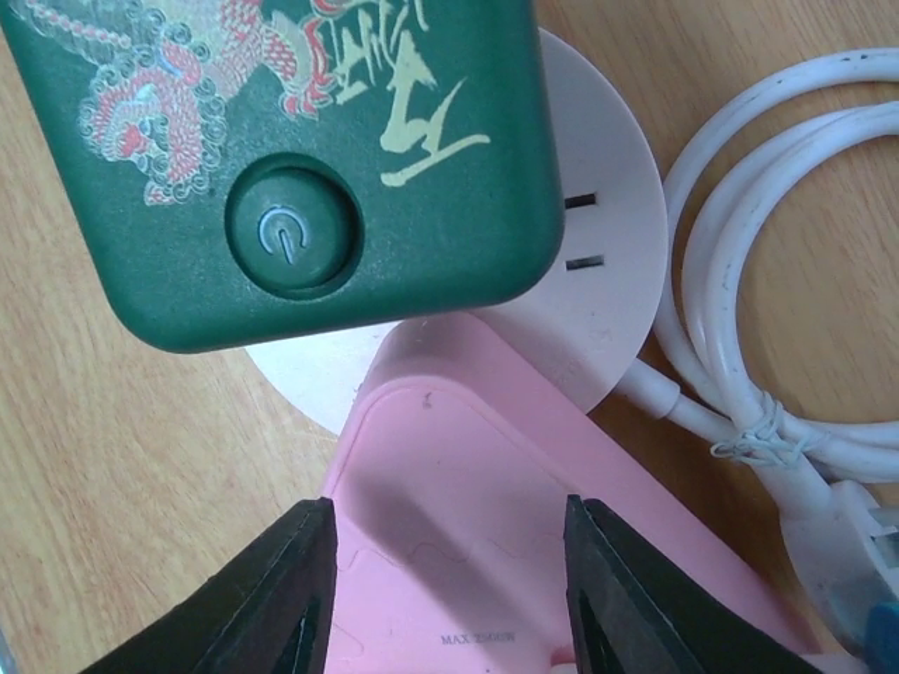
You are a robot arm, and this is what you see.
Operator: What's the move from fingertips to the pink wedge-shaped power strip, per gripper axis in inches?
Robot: Right 0.1 inches, up 0.3 inches, forward 0.4 inches
